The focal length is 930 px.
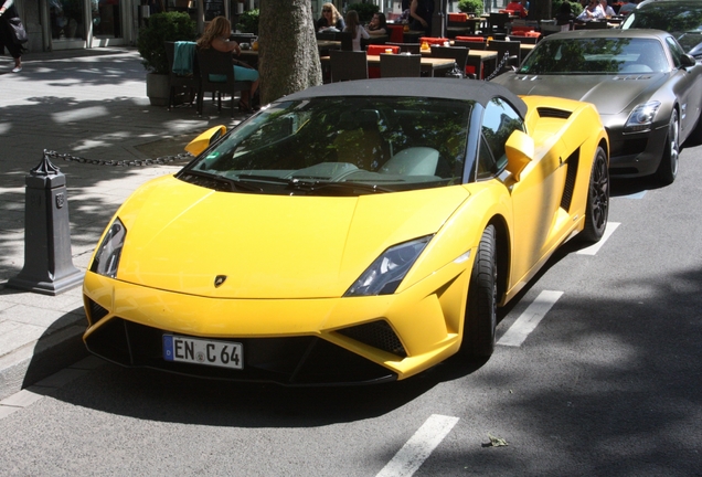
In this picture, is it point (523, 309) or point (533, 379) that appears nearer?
point (533, 379)

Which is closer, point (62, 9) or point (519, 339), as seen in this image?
point (519, 339)

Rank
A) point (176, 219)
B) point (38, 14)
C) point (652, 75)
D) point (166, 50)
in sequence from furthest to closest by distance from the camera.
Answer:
point (38, 14)
point (166, 50)
point (652, 75)
point (176, 219)

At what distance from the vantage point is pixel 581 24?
23.3m

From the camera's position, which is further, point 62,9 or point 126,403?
point 62,9

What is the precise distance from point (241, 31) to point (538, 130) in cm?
1261

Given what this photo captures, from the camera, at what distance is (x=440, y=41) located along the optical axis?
1625 centimetres

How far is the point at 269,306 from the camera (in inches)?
159

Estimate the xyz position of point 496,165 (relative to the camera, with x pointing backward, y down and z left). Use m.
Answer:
(-5.23, -0.41, -0.82)

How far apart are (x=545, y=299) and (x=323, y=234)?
2.08m

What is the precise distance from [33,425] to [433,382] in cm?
188

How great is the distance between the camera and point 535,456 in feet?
12.4

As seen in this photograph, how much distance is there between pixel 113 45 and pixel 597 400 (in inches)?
861

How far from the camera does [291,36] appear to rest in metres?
9.80

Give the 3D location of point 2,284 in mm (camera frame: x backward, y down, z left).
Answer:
(-5773, 284, 2158)

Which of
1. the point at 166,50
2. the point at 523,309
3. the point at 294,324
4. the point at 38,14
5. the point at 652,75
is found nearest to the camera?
the point at 294,324

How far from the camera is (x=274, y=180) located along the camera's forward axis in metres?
4.99

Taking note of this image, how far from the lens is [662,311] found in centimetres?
562

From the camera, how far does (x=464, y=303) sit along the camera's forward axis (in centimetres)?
441

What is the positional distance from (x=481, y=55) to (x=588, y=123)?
8078 mm

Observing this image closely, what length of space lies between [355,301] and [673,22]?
11700 mm

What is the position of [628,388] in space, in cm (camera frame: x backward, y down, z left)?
(-446, 72, -133)

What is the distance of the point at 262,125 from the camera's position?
5.62m
